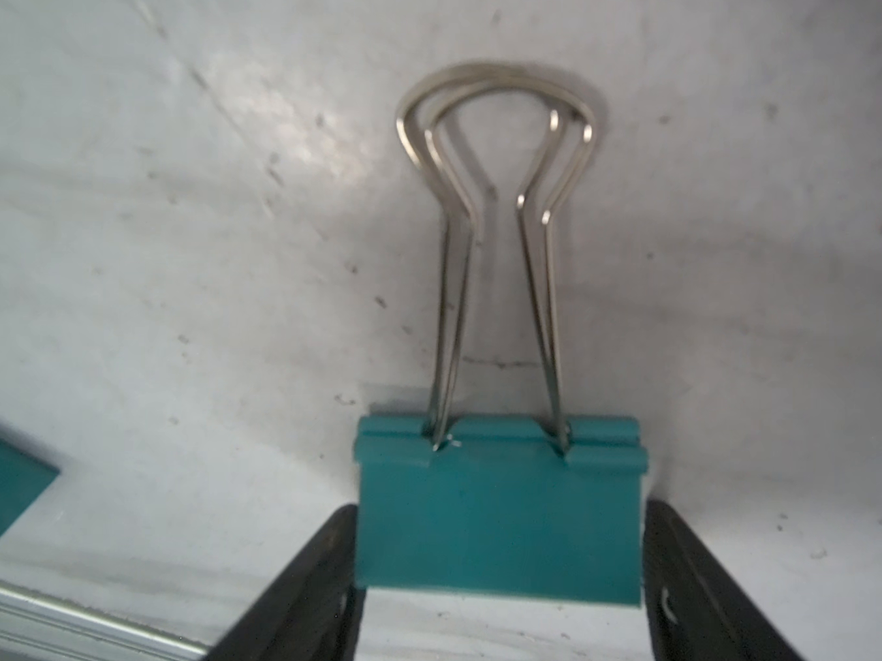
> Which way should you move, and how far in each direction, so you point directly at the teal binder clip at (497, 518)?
2 millimetres left, 17 millimetres up
